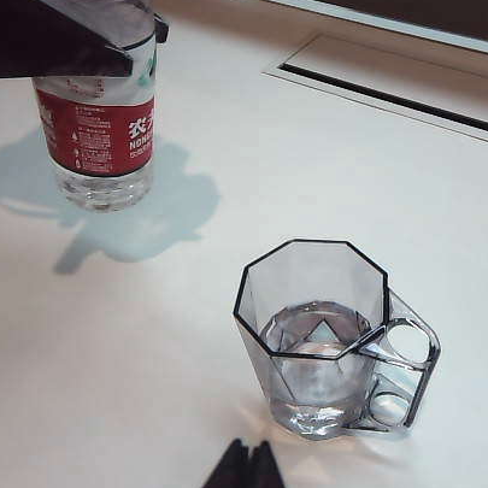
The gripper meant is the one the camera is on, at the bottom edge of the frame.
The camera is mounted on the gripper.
Measured against the claw, the bottle lies left.
Compared with the jaws, the mug is off to the right.
The picture puts the mug at a depth of 33.3 cm.
The bottle lies ahead of the gripper tips, along the gripper axis, by 24.0 cm.
